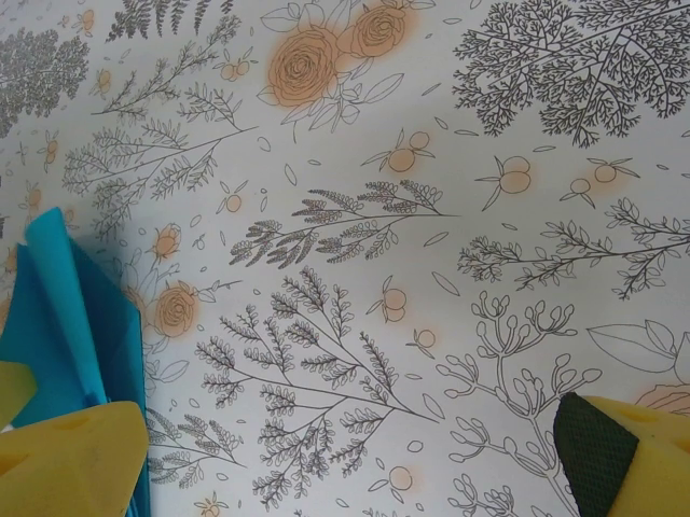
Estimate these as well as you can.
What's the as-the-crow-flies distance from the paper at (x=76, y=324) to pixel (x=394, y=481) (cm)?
About 17.1 centimetres.
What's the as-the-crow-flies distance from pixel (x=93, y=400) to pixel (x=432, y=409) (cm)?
About 17.0 centimetres.
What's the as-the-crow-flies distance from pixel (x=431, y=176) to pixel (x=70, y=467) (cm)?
About 15.1 centimetres.
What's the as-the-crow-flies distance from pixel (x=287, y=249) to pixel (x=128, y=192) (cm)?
About 11.9 centimetres.
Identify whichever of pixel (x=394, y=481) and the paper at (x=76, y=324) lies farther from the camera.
The paper at (x=76, y=324).
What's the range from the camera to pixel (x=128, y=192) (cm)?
About 25.0 centimetres.
